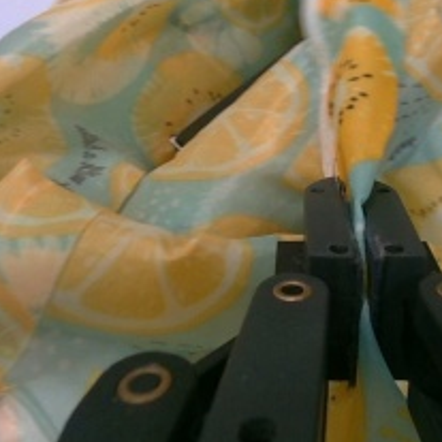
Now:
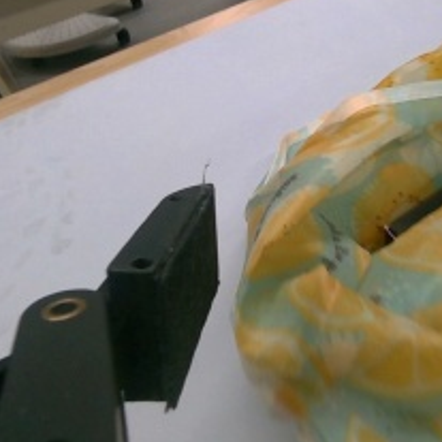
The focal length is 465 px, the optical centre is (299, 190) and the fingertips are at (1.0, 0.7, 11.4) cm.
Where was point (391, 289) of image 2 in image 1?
[157, 210]
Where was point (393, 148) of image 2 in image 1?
[175, 32]
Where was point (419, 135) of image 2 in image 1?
[211, 16]
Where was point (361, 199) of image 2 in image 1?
[140, 102]
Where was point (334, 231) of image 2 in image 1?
[90, 145]
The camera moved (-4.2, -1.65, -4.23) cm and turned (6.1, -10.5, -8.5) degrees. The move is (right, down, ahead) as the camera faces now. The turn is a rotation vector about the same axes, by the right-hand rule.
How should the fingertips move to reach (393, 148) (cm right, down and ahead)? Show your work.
In image 1: (175, 32)
Lens distortion: small
With the camera's turn undone = (175, 32) rotated by (-6.1, 10.5, 8.5) degrees = (285, 79)
Shift in x = 285 - 393 = -108 px
Pixels from centre = 285 - 299 = -14 px
Depth = (focal length * move right - pixels from centre * move ahead) / shift = (465 * (-4.2) - (-14) * (-4.23)) / (-108) = (-1953 - 59.22) / (-108) = -2012.22 / (-108) = 18.6 cm
Right of the camera = (x - centre x) * depth / focal length = (393 - 299) * 18.6 / 465 = 3.8 cm
Down from the camera = (y - centre y) * depth / focal length = (148 - 190) * 18.6 / 465 = -1.7 cm
Offset = (right, down, depth) - fingertips = (3.8, -1.7, 18.6) - (1.0, 0.7, 11.4) = (2.8, -2.4, 7.2) cm
Between the fingers? no
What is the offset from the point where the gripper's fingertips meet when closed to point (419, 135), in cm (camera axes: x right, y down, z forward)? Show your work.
In image 1: (211, 16)
Lens distortion: small
With the camera's turn undone = (211, 16) rotated by (-6.1, 10.5, 8.5) degrees = (320, 68)
Shift in x = 320 - 419 = -99 px
Pixels from centre = 320 - 299 = 21 px
Depth = (focal length * move right - pixels from centre * move ahead) / shift = (465 * (-4.2) - 21 * (-4.23)) / (-99) = (-1953 - (-88.83)) / (-99) = -1864.17 / (-99) = 18.8 cm
Right of the camera = (x - centre x) * depth / focal length = (419 - 299) * 18.8 / 465 = 4.9 cm
Down from the camera = (y - centre y) * depth / focal length = (135 - 190) * 18.8 / 465 = -2.2 cm
Offset = (right, down, depth) - fingertips = (4.9, -2.2, 18.8) - (1.0, 0.7, 11.4) = (3.9, -2.9, 7.4) cm
Between the fingers? no
